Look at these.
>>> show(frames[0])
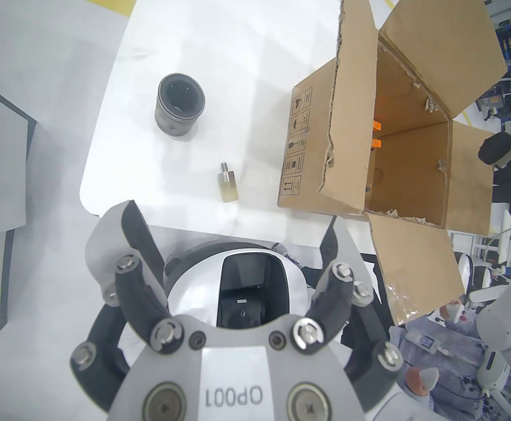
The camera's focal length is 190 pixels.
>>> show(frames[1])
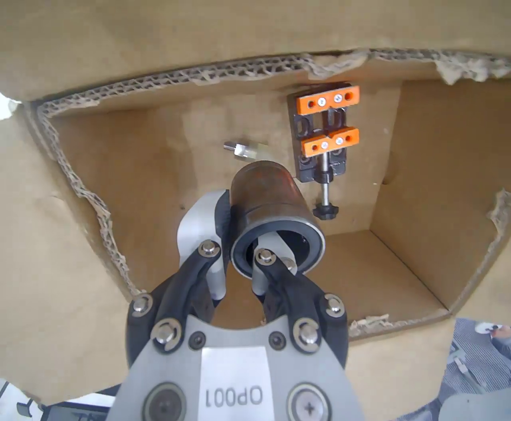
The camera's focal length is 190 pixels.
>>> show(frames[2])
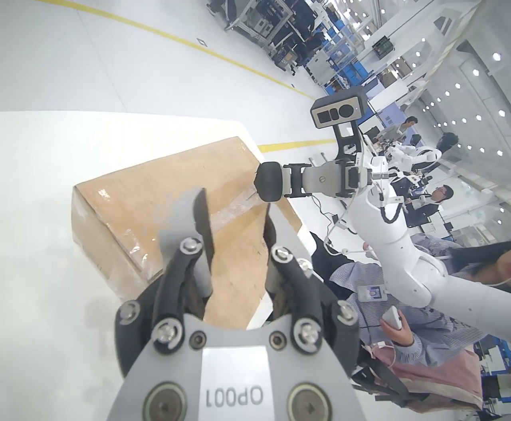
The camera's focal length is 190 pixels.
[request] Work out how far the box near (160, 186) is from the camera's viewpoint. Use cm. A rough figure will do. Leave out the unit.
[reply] 23
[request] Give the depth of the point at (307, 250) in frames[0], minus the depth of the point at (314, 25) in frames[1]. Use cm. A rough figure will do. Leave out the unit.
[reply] 115
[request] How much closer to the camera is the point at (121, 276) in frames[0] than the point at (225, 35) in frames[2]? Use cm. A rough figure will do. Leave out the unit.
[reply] 297
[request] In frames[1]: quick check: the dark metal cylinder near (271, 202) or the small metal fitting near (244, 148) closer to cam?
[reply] dark metal cylinder
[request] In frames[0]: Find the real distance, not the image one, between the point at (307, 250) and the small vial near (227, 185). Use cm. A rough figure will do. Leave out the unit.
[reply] 106
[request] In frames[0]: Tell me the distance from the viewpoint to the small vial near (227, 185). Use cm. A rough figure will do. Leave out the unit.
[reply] 29
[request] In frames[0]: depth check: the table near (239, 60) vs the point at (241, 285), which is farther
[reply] point at (241, 285)
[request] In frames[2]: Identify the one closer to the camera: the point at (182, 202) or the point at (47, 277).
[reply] point at (182, 202)
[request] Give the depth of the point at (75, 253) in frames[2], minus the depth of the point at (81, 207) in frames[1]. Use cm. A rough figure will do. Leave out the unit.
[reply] 18
